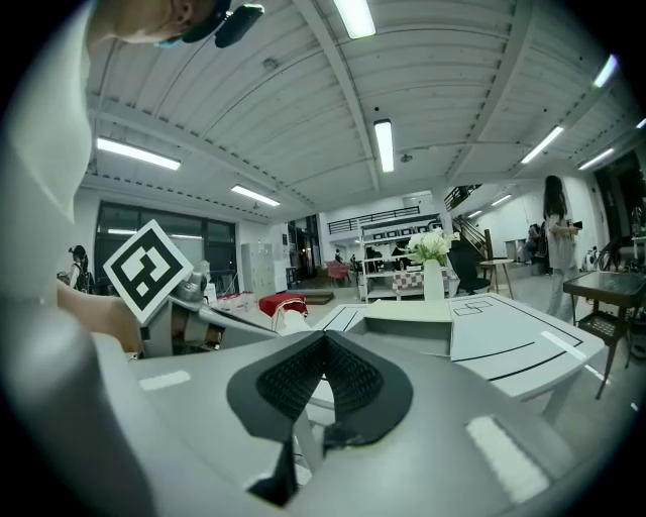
At what distance from the camera does the spot at pixel <372, 161> appear? Round it. Write numbers in words.
Two hundred thirty-three centimetres.

Of the spot at pixel <388, 311> and the spot at pixel <323, 243>, which has the smaller depth?
The spot at pixel <388, 311>.

Am I right that the spot at pixel <270, 137> is closer to the camera than the spot at pixel <186, 222>, or not? Write 1 for yes and 0 for no.
1

Estimate the true distance between the spot at pixel <186, 222> and the spot at pixel <349, 212>. Round it. Write numbers in words.
Four hundred sixty centimetres.

In this picture, how far from the camera is the spot at pixel <309, 251>? Round it. Write numbers in words.
Four hundred seventy-four centimetres.

How far does the spot at pixel <372, 161> sit from the spot at pixel <388, 311>? Round it. Write numbers in words.
Two hundred seventy-three centimetres.

